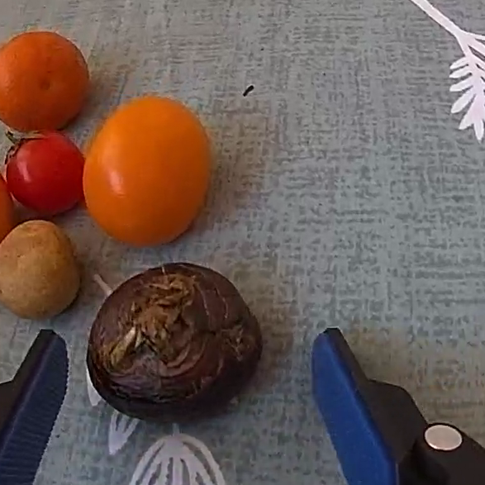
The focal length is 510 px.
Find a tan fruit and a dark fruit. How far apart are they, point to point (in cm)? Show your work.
Tan fruit: at (36, 273), depth ≈ 13.0 cm
Dark fruit: at (174, 340), depth ≈ 11.0 cm
Difference across the image ≈ 3.9 cm
Depth difference = 13.0 - 11.0 = 2.0 cm
Total distance = √(difference across the image² + depth difference²) = √(3.9² + 2.0²) = 4.4 cm
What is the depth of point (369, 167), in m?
0.150
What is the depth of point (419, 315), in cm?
12.1
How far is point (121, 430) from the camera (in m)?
0.121
